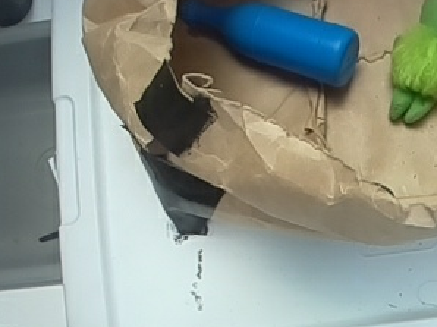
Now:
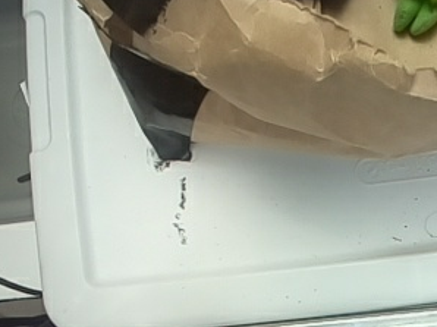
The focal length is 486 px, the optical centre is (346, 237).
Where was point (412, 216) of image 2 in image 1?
[406, 285]
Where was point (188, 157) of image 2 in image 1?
[205, 232]
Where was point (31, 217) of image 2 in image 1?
[58, 282]
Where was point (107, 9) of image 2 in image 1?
[149, 134]
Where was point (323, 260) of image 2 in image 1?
[326, 325]
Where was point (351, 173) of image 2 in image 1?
[351, 247]
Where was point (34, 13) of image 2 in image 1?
[63, 98]
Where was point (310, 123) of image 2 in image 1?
[319, 227]
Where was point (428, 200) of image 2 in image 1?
[421, 271]
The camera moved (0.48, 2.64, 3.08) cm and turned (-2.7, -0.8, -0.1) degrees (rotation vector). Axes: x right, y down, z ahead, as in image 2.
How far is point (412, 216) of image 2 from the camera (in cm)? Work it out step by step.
Same point in image 1: (406, 285)
Lens distortion: small
Corrected for the turn = (406, 285) rotated by (2.7, 0.8, 0.1) degrees = (413, 262)
Shift in y = 262 − 216 = 46 px
Pixels from centre = 262 − 237 = 25 px
Depth = (focal length × move down − pixels from centre × move ahead) ÷ shift = (486 × 2.64 − 25 × 3.08) ÷ 46 = (1283.04 − 77) ÷ 46 = 1206.04 ÷ 46 = 26.2 cm
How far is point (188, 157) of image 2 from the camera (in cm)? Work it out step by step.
Same point in image 1: (205, 232)
Lens distortion: small
Corrected for the turn = (205, 232) rotated by (2.7, 0.8, 0.1) degrees = (212, 209)
Shift in y = 209 − 157 = 52 px
Pixels from centre = 209 − 237 = -28 px
Depth = (focal length × move down − pixels from centre × move ahead) ÷ shift = (486 × 2.64 − (-28) × 3.08) ÷ 52 = (1283.04 − (-86.24)) ÷ 52 = 1369.28 ÷ 52 = 26.3 cm
